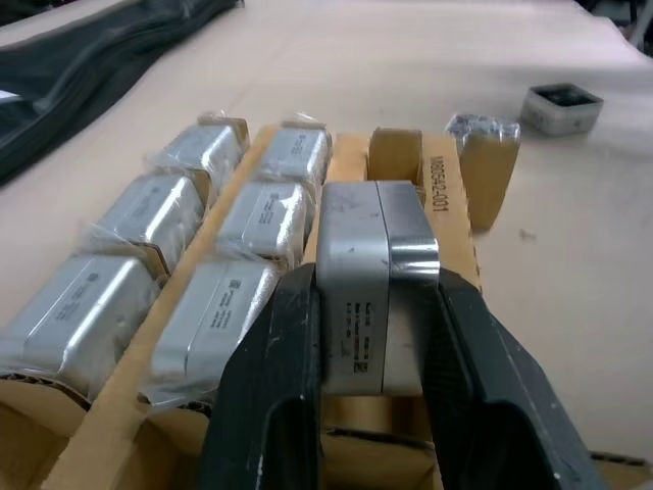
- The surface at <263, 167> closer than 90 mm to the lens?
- nope
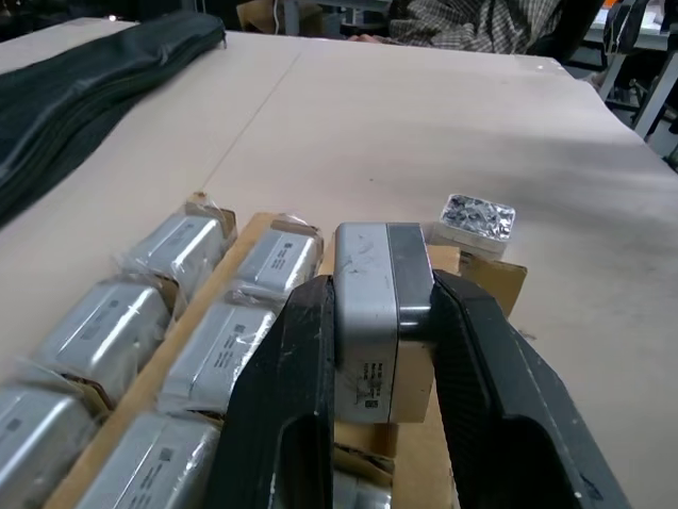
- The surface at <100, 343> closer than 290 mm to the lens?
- yep
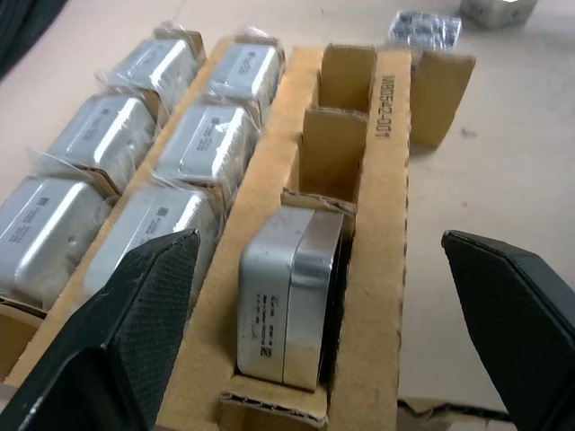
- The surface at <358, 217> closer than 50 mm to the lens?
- nope
